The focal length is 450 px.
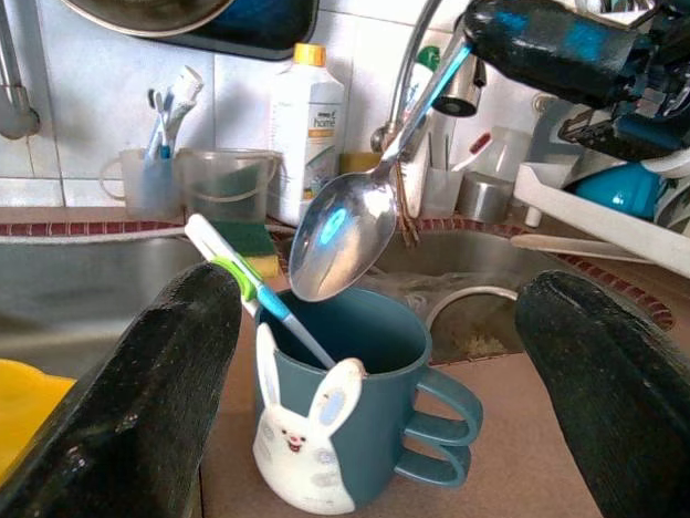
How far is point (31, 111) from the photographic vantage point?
1.687ft

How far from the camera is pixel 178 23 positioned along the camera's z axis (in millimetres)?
499

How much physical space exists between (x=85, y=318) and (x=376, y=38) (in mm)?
553

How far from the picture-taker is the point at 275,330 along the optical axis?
22.3cm

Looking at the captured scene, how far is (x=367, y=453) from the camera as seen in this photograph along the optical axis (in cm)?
20.3

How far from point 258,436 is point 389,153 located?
15.7cm

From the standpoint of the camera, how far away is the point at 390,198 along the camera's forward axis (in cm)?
21.2

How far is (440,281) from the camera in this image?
68.9 centimetres

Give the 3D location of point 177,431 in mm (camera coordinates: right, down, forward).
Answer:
(-26, 26, 68)

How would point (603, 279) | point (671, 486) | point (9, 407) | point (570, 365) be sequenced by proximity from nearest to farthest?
point (671, 486) → point (570, 365) → point (9, 407) → point (603, 279)

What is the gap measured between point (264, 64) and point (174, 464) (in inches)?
24.29

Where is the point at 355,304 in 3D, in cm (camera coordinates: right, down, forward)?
(0.6, 2.6, 25.5)

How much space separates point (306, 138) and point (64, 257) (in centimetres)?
32.4

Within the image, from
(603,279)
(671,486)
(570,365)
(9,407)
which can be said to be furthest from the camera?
(603,279)

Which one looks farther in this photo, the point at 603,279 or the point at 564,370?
the point at 603,279

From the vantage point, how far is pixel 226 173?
524 millimetres

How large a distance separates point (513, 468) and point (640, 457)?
0.229m

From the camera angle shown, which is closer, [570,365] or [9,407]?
[570,365]

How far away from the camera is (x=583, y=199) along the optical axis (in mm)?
615

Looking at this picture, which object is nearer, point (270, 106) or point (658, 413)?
point (658, 413)

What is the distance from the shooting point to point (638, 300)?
1.747 feet

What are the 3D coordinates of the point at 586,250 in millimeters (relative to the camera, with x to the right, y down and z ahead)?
(338, -12, 616)

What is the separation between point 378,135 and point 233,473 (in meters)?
0.559
